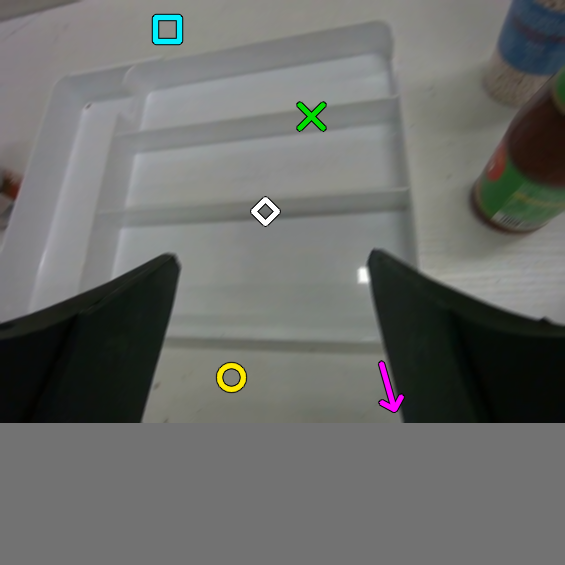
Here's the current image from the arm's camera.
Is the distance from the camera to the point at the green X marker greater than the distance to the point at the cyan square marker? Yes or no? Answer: No
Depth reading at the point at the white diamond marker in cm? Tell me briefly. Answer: Roughly 29.9 centimeters.
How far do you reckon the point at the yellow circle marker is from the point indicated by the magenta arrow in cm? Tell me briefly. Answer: Around 11.8 centimeters, point to point.
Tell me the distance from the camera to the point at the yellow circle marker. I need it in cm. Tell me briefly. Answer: 26.2 centimeters from the camera.
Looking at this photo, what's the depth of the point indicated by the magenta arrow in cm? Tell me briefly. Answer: Its depth is about 22.8 centimeters.
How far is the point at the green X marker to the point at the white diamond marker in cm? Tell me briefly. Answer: About 9.1 centimeters apart.
